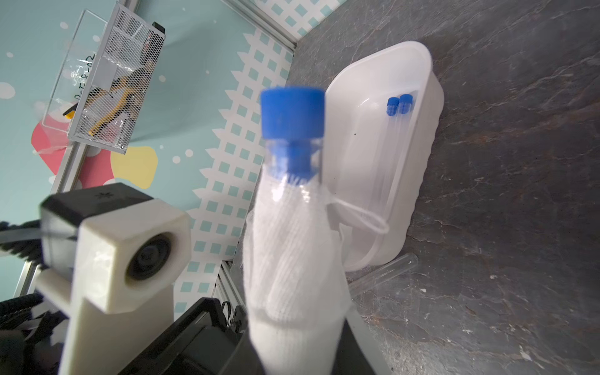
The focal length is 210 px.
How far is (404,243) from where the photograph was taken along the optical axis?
0.790 feet

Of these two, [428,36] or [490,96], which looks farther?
[428,36]

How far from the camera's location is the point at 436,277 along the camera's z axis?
20.8 centimetres

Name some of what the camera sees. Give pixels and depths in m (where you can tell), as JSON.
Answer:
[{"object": "held test tube", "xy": [293, 152], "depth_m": 0.054}, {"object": "desk", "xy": [503, 227], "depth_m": 0.178}, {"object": "cloth", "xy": [292, 260]}, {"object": "loose tube", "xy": [386, 271], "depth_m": 0.248}]

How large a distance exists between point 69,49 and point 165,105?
18.9cm

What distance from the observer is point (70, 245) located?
77 millimetres

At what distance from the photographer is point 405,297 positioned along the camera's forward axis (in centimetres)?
22.5

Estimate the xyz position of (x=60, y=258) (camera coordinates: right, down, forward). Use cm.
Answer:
(-9.1, 2.8, 8.1)

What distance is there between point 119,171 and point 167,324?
570 mm

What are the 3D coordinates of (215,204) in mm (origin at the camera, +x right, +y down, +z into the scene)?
(-253, 67, 668)

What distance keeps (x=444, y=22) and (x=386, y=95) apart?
103 millimetres

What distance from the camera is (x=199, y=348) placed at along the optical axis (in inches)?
4.23

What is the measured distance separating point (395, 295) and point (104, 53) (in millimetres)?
593

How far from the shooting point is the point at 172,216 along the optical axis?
0.09 m

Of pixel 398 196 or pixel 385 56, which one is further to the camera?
pixel 385 56

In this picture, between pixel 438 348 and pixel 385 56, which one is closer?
pixel 438 348

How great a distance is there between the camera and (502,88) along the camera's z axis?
20.4 cm

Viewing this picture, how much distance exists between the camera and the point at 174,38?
0.57 meters
